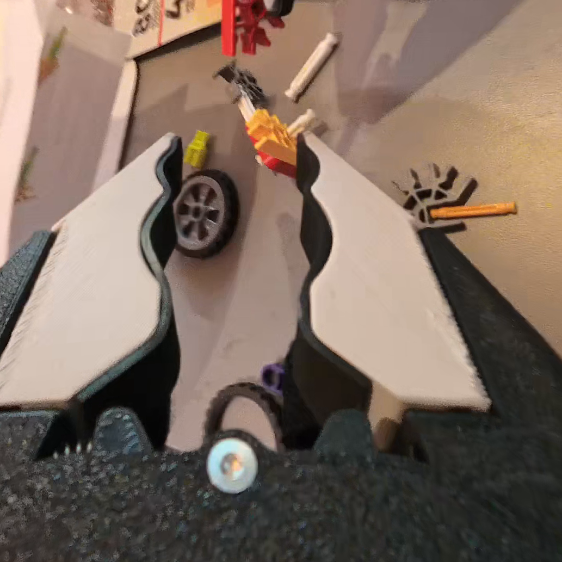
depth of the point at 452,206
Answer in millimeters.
approximately 155mm
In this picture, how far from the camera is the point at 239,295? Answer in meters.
approximately 0.211m
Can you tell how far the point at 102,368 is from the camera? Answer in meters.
approximately 0.068m
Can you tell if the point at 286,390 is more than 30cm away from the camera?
no
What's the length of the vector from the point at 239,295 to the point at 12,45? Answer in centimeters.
approximately 13.7cm
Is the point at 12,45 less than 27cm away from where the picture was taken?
yes
